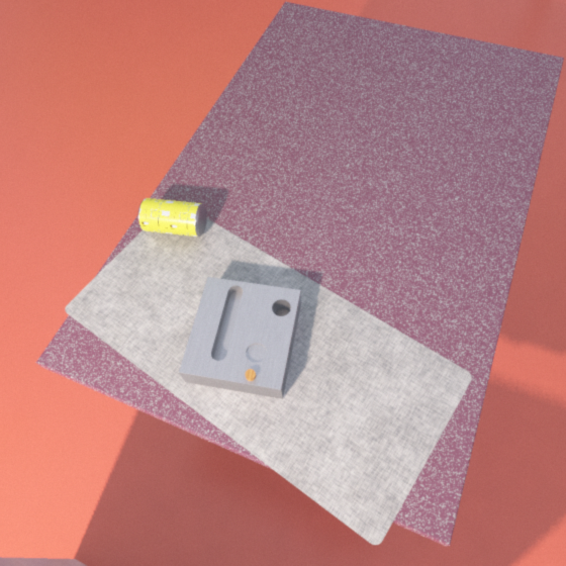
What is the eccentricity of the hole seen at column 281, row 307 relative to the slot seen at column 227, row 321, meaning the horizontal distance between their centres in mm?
96
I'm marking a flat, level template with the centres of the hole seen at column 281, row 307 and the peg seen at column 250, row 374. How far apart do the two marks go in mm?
131
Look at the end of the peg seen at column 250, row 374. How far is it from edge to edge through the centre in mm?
17
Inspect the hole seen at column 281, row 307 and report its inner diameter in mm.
33
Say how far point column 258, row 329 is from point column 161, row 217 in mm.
307
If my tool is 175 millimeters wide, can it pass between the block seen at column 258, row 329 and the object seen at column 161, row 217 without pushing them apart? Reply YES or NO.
NO
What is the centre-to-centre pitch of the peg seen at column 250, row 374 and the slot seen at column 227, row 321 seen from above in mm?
107
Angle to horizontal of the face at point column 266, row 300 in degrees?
0
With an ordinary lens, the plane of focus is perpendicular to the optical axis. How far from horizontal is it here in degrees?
30
